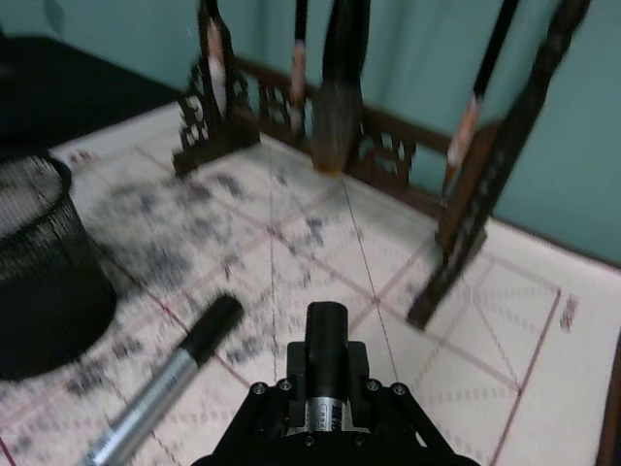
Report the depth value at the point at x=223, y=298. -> 23.9cm
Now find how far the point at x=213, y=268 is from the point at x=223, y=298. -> 4.3cm
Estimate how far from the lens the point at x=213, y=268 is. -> 27.6cm
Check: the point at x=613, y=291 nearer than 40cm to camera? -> yes
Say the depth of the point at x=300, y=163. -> 39.0cm
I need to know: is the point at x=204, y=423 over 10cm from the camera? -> yes
